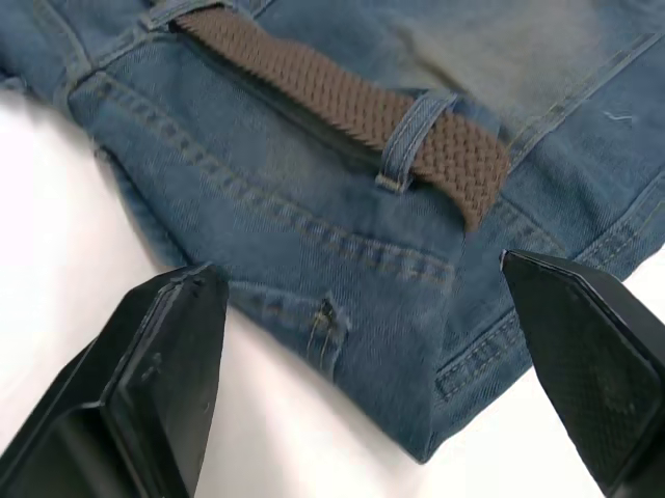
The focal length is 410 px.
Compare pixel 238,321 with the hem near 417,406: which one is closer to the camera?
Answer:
hem near 417,406
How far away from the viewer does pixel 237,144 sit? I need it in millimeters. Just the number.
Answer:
160
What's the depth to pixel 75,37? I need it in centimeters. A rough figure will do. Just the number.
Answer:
17
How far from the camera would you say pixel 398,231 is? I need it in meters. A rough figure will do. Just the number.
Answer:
0.15
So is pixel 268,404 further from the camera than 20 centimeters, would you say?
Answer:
no
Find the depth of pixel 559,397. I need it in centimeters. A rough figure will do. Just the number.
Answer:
8
